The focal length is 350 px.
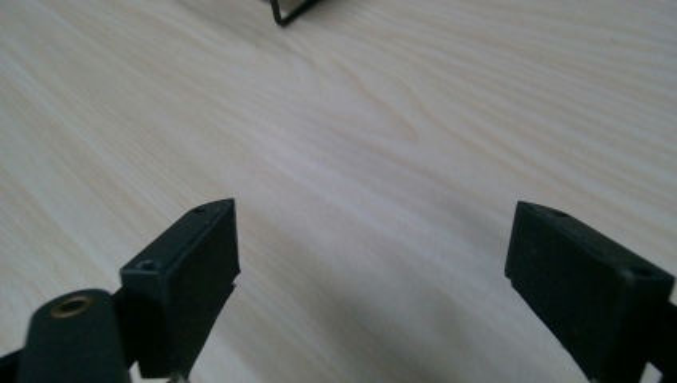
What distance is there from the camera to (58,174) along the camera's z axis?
16.8 centimetres

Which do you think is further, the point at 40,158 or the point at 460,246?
the point at 40,158

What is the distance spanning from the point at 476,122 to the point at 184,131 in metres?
0.146

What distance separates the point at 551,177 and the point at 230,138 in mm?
150

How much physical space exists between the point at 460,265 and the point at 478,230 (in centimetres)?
1.7

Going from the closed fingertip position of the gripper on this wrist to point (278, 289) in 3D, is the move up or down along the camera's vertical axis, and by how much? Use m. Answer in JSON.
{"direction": "down", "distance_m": 0.032}

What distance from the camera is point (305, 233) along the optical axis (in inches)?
5.76

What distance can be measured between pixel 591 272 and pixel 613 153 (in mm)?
120

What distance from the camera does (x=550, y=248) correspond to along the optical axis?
0.080 metres

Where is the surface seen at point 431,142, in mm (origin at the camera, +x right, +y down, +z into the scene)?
(45, -23, 165)

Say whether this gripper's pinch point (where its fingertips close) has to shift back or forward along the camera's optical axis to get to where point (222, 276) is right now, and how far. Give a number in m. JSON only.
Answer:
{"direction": "back", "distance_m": 0.026}

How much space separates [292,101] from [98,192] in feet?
0.337

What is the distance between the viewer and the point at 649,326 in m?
0.063

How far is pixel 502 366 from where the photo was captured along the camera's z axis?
0.395 feet

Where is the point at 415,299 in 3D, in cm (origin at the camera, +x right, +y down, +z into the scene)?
(3.0, 4.1, 13.2)

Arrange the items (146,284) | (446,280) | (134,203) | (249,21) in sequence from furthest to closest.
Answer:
(249,21)
(134,203)
(446,280)
(146,284)

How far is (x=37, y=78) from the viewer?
0.659 ft

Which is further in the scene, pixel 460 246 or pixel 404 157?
pixel 404 157

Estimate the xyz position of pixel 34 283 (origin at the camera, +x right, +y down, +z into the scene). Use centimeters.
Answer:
(-12.5, 3.8, 14.2)

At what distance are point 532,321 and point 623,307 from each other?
7.1 centimetres

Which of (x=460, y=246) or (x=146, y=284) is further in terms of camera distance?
(x=460, y=246)

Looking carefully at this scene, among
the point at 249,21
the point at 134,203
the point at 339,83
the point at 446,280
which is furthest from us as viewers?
the point at 249,21

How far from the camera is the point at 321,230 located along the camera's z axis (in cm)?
14.7

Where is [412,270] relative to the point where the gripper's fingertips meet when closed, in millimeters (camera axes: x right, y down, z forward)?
(21, 25, 25)

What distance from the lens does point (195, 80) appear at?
7.59 inches

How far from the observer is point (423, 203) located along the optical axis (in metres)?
0.150

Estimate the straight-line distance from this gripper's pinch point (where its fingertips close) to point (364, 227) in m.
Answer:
0.035
